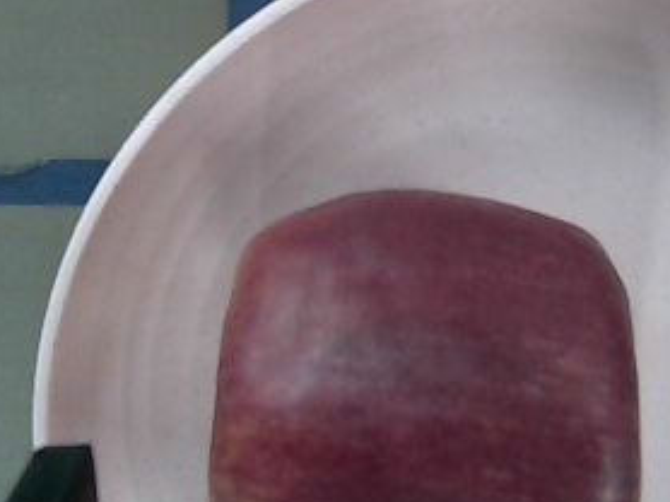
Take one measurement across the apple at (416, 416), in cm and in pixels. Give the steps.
Real span ≈ 6.3 cm
Edges: (217, 397), (637, 438)
Span in the image = sqrt((637 - 217)^2 + (438 - 397)^2) = 422 px
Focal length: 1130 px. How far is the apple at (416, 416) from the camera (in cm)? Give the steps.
Distance = focal length * real span / span in the image = 1130 * 6.3 / 422 = 16.9 cm
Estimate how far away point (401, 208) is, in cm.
18.2
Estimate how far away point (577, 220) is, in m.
0.232
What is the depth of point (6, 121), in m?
0.231
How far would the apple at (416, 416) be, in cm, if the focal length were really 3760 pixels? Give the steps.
Distance = focal length * real span / span in the image = 3760 * 6.3 / 422 = 56.1 cm
